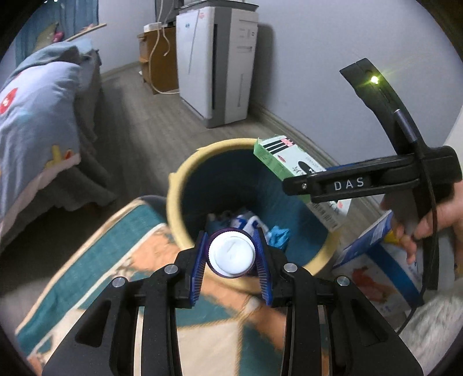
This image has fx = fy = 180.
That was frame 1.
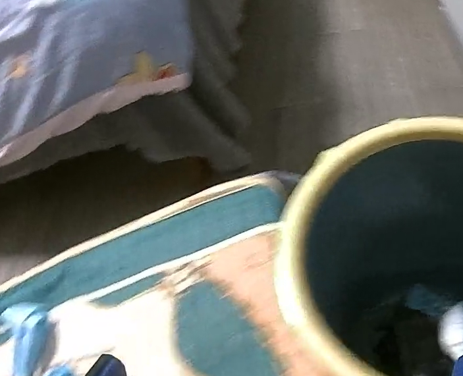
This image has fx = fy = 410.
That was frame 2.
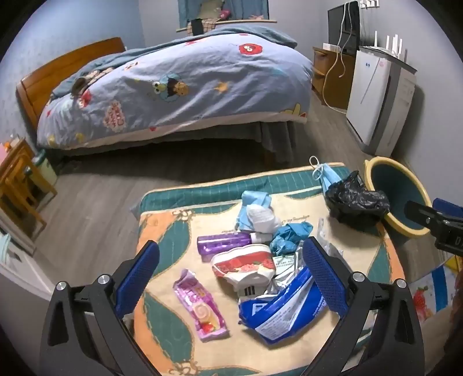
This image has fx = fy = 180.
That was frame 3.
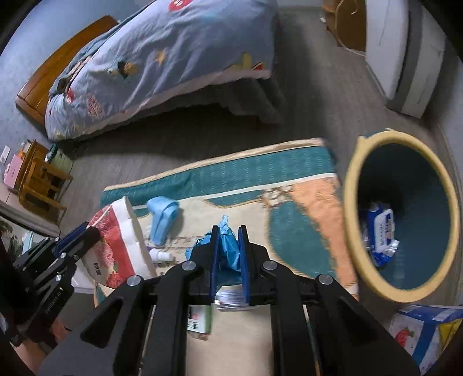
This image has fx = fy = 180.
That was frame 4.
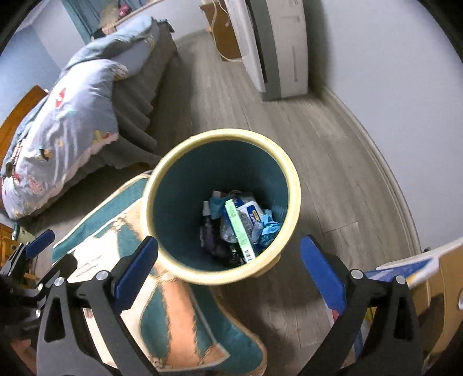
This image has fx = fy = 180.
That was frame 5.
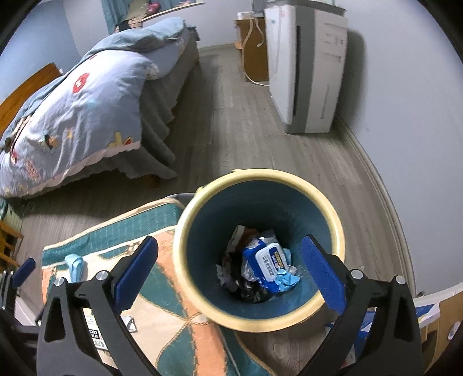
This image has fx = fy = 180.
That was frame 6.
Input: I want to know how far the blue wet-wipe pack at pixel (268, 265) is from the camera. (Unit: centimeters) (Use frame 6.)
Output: Its depth is about 38.3 cm.
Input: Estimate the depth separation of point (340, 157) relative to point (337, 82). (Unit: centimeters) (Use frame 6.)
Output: It's 12.7 cm farther away.
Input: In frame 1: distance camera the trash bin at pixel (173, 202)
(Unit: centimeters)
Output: That's 23.1 cm.
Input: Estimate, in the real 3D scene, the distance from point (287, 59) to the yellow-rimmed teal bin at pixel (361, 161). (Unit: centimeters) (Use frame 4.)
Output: Somewhere around 91.1 cm.
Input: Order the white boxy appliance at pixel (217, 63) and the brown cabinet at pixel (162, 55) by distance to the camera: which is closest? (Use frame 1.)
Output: The white boxy appliance is closer to the camera.
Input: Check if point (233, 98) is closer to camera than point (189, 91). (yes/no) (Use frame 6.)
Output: yes
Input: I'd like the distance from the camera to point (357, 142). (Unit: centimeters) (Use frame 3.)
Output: Its depth is about 86.9 cm.
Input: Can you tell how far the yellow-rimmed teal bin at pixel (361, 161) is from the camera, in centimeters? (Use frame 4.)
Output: Its depth is about 19.4 cm.
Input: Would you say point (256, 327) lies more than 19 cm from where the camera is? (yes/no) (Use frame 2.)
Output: yes
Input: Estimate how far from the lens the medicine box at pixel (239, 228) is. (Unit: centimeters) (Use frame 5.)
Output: Maybe 33.4 cm.
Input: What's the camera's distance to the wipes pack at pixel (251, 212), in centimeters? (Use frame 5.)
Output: 41.9 cm, roughly.
